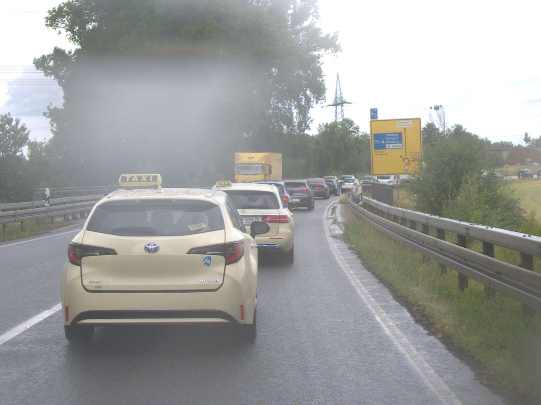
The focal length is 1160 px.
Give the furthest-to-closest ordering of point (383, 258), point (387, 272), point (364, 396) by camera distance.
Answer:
point (383, 258), point (387, 272), point (364, 396)

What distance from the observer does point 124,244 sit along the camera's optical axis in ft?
32.1

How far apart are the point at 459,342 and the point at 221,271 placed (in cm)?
241

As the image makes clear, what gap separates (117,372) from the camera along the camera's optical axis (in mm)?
9296

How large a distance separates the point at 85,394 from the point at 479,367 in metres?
3.24

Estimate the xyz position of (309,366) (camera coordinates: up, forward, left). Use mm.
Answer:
(-1369, 9732, -327)

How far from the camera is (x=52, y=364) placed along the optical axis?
9.64 m

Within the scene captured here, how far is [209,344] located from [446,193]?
2274cm

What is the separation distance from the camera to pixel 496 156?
32.9 meters

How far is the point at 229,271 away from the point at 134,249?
83cm

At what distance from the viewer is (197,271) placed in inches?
383

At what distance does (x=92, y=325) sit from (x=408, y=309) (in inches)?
200

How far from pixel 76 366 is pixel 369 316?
4181 millimetres

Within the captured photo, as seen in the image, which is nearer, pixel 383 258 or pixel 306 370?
pixel 306 370

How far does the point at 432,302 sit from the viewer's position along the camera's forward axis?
45.0ft

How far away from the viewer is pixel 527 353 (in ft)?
31.4

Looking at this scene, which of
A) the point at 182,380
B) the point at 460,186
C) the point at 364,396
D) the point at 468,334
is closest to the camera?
the point at 364,396

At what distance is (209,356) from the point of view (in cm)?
1016

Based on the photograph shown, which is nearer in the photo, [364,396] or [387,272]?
[364,396]

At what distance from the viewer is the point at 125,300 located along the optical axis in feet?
31.7

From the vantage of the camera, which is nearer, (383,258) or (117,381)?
(117,381)

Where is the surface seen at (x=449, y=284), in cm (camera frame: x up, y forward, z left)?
(-116, 1649, -255)

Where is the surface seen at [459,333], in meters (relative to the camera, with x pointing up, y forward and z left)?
(-1.23, 10.91, -1.78)
